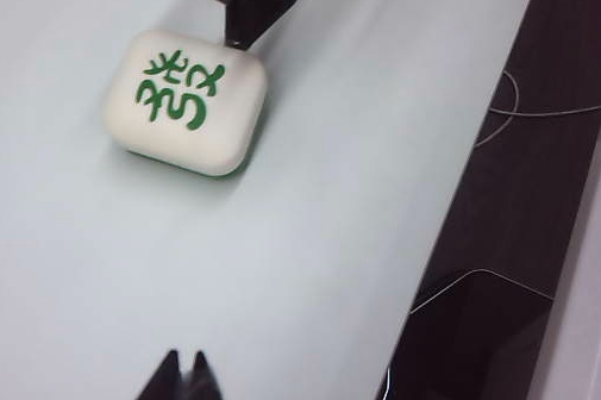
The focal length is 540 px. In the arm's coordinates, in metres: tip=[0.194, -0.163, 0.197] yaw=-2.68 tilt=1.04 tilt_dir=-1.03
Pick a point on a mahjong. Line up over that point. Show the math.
Mahjong: pixel (187, 100)
Where the gripper would land: below the picture
Gap right in the picture ≈ -0.050 m
Gap up in the picture ≈ 0.200 m
Picture right, in the arm's axes = (cos(yaw), sin(yaw)) = (cos(-2.68), sin(-2.68)) = (-0.895, -0.445)
Picture up, in the arm's axes = (-sin(yaw), cos(yaw)) = (0.445, -0.895)
Move = gap right · picture right + gap up · picture up = -0.050 · (-0.895, -0.445) + 0.200 · (0.445, -0.895) = (0.134, -0.157) m
New position = tip + move = (0.194, -0.163) + (0.134, -0.157) = (0.328, -0.320) m
Length of the move = √(0.134² + (-0.157)²) = 0.206 m
Lined up before moving (within 0.02 m)? 0.206 ≥ 0.02, so no
